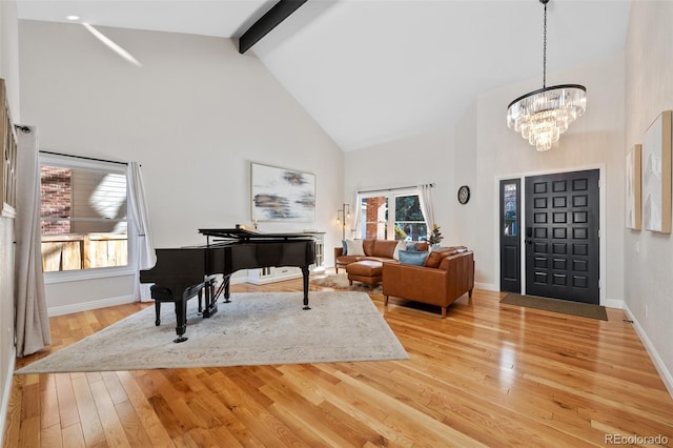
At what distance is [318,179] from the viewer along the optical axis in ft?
23.7

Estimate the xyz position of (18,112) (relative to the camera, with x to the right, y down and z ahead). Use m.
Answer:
(-3.26, -1.15, 2.87)

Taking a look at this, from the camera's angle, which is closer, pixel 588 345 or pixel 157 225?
pixel 588 345

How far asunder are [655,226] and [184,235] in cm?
575

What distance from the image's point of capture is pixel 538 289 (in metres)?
4.43

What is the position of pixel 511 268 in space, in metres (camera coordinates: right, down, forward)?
(2.94, 0.75, 4.71)

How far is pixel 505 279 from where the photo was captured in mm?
4773

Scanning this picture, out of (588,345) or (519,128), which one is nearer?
(588,345)

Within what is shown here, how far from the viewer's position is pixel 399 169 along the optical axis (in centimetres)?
687

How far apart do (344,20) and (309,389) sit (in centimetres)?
505

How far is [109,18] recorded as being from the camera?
378 cm

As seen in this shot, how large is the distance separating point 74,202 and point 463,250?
5.58m

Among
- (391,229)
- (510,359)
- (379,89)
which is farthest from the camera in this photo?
(391,229)

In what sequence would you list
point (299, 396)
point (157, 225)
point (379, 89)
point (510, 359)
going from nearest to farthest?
point (299, 396) → point (510, 359) → point (157, 225) → point (379, 89)

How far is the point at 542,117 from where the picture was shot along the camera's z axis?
10.7 ft

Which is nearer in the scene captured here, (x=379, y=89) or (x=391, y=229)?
(x=379, y=89)

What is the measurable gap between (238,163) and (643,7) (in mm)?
5799

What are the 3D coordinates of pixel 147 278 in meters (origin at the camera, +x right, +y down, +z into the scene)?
(-1.83, 0.53, 2.72)

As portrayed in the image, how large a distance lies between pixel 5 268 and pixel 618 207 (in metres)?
6.48

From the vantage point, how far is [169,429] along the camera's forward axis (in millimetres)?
1601

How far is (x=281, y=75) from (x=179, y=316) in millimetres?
5375

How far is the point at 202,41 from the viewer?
5.00m

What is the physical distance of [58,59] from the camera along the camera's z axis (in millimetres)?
3598
